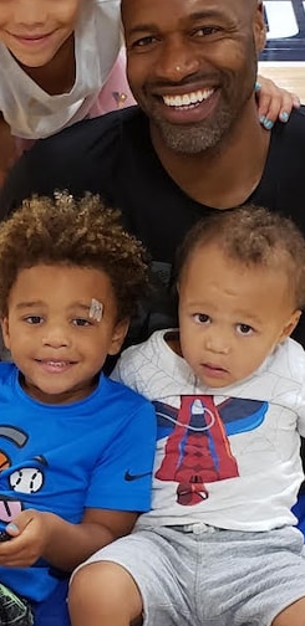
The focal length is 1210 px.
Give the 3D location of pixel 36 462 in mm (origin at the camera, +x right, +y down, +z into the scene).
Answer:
(-156, 201, 1631)

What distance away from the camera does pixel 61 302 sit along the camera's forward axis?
5.34ft

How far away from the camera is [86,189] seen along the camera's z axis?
1.75 m

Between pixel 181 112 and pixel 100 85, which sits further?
pixel 100 85

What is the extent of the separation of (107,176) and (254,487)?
489 mm

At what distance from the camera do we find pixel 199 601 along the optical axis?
5.17ft

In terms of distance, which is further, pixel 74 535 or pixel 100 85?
pixel 100 85

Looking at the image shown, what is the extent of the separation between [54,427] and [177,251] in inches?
12.0

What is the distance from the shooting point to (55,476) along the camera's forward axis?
1.63m

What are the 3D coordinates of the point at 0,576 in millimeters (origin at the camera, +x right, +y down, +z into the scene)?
(-204, 355, 1633)

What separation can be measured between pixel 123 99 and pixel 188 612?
0.97 m

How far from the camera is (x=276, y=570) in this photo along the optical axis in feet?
5.13

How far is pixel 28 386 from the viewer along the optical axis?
1.70 m

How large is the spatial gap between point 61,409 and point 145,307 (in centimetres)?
22

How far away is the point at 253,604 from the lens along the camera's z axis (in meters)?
1.54

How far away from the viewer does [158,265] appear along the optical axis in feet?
5.74

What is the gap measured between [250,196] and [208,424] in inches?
12.9

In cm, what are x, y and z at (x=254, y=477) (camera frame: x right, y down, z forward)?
(14, 22, 164)

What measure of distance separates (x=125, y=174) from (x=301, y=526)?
1.87 feet

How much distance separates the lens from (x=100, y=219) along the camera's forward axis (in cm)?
166
